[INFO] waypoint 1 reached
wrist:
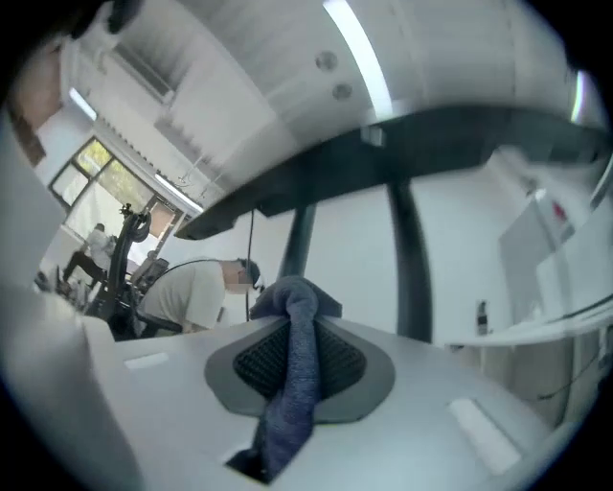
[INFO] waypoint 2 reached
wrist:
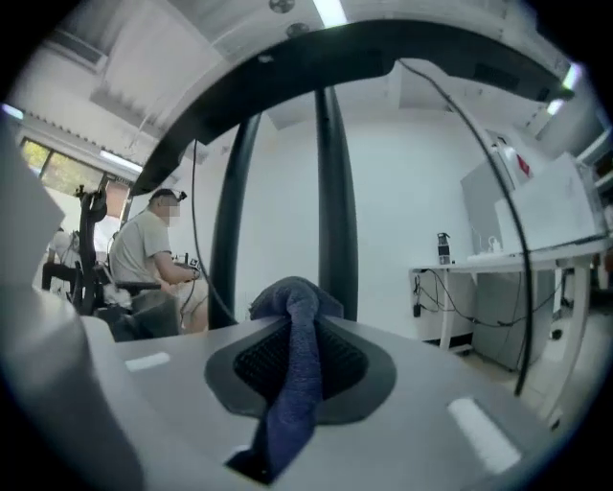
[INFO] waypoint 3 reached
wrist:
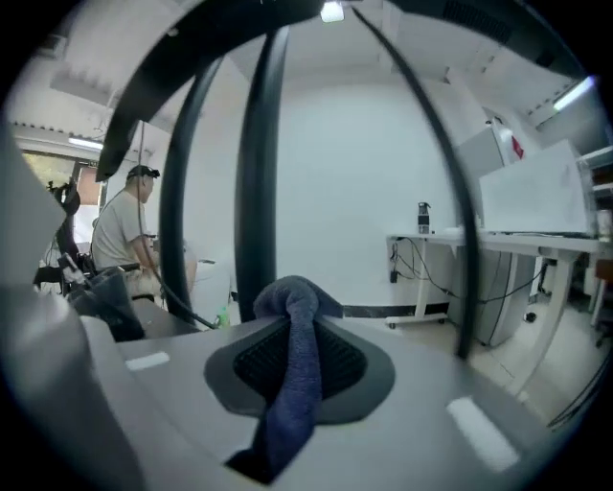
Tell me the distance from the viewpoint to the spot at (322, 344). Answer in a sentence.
Looking through the camera, the spot at (322, 344) is about 8.4 centimetres away.
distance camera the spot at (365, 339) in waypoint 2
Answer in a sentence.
Looking through the camera, the spot at (365, 339) in waypoint 2 is about 6.3 centimetres away.
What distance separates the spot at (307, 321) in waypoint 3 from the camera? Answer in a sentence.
The z-distance from the camera to the spot at (307, 321) in waypoint 3 is 9.1 centimetres.
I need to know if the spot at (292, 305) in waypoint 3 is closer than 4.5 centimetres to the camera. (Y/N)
N
